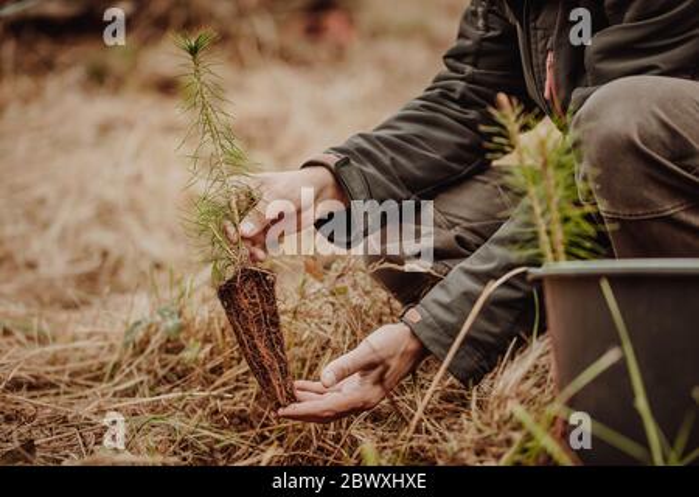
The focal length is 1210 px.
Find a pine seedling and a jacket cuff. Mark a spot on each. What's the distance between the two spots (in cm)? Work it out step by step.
Pine seedling: at (224, 221), depth: about 147.0 cm
Jacket cuff: at (443, 344), depth: about 138.1 cm
Difference in the image plane: about 29.6 cm
Depth difference = 147.0 - 138.1 = 8.9 cm
Distance = sqrt(difference in the image plane^2 + depth difference^2) = sqrt(29.6^2 + 8.9^2) = 30.9 cm
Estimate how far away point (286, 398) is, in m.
1.425
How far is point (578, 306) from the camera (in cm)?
118.7
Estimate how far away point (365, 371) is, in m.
1.402
